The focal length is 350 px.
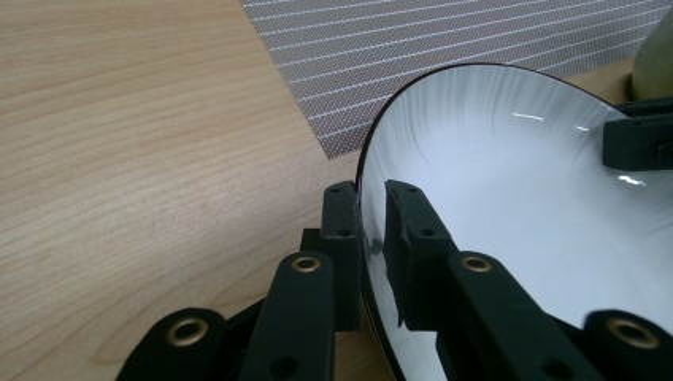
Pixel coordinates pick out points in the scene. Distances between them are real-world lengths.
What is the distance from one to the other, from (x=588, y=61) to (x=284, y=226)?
0.27m

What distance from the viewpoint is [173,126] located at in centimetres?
16.0

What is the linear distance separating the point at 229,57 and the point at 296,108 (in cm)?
4.7

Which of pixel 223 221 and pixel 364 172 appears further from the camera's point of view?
pixel 223 221

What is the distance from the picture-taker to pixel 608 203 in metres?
0.17

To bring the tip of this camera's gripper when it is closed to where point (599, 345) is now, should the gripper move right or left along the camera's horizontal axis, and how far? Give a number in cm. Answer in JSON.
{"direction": "right", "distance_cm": 3.1}

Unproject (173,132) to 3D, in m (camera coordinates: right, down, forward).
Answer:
(-0.075, -0.027, 0.158)

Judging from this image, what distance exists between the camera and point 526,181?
0.568ft

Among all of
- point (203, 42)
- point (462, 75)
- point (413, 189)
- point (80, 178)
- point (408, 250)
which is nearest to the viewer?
point (408, 250)

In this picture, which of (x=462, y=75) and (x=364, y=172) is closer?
(x=364, y=172)

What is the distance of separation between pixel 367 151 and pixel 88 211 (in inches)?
4.40

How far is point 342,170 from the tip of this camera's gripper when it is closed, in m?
0.06

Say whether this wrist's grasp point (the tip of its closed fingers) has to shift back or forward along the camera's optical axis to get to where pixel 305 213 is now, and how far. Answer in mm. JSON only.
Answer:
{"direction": "forward", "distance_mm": 41}

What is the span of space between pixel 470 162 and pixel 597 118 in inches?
2.82

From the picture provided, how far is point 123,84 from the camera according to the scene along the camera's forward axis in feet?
0.54

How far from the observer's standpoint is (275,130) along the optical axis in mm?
171

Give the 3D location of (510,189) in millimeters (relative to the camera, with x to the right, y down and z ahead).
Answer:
(86, -1, 171)

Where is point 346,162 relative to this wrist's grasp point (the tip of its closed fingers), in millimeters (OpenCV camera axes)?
(-5, -22, 58)

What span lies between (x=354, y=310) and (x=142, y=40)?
17.9 centimetres

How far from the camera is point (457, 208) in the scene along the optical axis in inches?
6.39

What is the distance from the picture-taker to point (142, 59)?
173mm

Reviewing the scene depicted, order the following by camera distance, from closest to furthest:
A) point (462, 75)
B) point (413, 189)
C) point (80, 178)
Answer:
1. point (413, 189)
2. point (80, 178)
3. point (462, 75)

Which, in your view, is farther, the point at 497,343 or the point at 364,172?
the point at 364,172

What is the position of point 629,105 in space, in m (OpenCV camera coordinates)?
(0.146, -0.043, 0.171)

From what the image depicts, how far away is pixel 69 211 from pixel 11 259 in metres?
0.02

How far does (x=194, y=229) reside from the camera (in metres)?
0.14

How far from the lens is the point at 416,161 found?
6.19 inches
